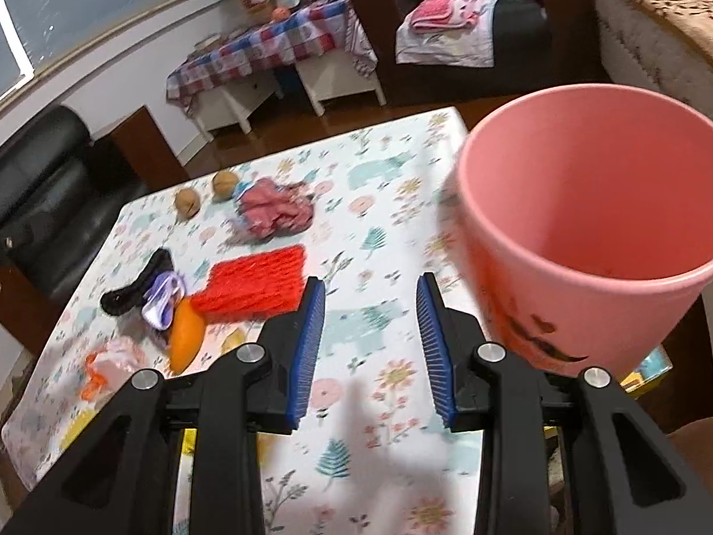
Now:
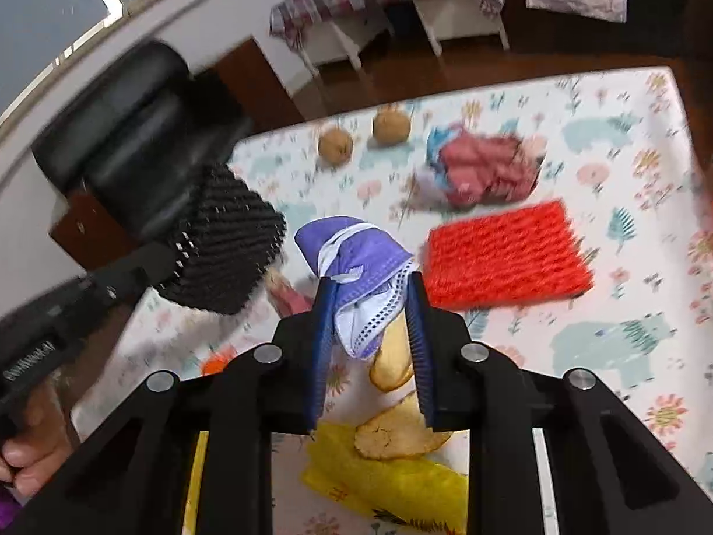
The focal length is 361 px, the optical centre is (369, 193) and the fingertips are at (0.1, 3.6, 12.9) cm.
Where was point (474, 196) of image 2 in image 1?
[266, 229]
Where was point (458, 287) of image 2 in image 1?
[219, 301]
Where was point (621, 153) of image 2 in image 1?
[389, 185]
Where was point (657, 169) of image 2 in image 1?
[416, 192]
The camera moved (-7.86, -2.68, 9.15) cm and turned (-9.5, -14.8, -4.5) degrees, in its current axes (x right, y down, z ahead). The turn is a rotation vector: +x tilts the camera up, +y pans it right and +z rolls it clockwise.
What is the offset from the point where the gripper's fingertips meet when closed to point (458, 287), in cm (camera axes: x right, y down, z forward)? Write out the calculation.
Match in image 1: (219, 301)
Lens distortion: too large to triangulate
Estimated depth ≈ 18.7 cm
Right of the camera ≈ 4.8 cm
Down from the camera ≈ 5.1 cm
Offset = (right, down, depth) − fingertips = (4.8, 5.1, 18.7) − (0.1, 3.6, 12.9) = (4.7, 1.5, 5.8) cm
Between the fingers? no
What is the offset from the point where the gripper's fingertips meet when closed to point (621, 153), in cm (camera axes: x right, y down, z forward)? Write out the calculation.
Match in image 1: (389, 185)
Lens distortion: too large to triangulate
Estimated depth ≈ 21.1 cm
Right of the camera ≈ 18.0 cm
Down from the camera ≈ -2.8 cm
Offset = (right, down, depth) − fingertips = (18.0, -2.8, 21.1) − (0.1, 3.6, 12.9) = (17.9, -6.4, 8.2) cm
Between the fingers? no
